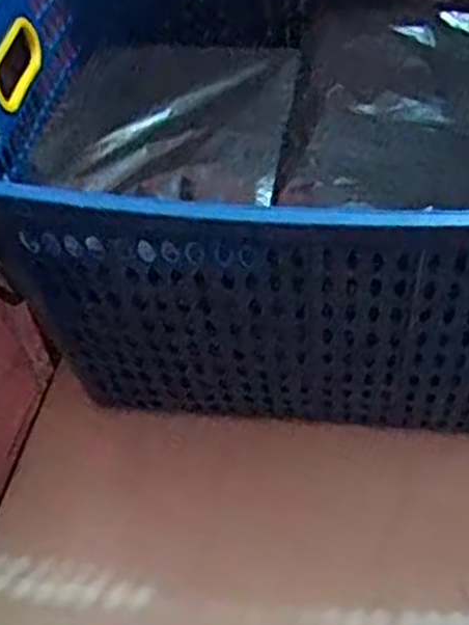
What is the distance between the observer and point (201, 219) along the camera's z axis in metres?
0.46

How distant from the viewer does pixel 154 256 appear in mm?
512

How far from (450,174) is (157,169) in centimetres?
20.6

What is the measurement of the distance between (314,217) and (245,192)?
99 millimetres

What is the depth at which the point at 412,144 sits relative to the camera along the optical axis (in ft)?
1.80

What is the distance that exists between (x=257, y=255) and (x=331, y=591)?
1.274 feet

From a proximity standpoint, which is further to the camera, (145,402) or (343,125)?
(145,402)

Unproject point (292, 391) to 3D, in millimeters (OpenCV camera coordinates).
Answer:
(48, 66, 630)

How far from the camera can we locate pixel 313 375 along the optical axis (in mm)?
604

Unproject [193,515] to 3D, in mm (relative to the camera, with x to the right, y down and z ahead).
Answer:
(-40, 202, 760)

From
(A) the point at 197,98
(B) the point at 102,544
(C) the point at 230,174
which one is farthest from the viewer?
(B) the point at 102,544

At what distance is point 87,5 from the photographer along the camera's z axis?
0.71 m

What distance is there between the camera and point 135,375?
2.125ft

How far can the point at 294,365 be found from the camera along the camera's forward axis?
598 mm

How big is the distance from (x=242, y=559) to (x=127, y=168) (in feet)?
1.32

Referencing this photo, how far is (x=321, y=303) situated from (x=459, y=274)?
0.10 m

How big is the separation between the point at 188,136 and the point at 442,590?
0.46 meters

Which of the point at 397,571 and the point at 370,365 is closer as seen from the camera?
the point at 370,365

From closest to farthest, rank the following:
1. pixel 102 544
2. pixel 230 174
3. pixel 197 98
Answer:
pixel 230 174
pixel 197 98
pixel 102 544

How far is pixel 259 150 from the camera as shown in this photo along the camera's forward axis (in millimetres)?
555

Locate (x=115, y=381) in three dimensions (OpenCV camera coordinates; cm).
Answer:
(-10.1, 6.0, 66.2)

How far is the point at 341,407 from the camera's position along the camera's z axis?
64.1cm

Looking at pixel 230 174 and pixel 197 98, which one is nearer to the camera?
pixel 230 174
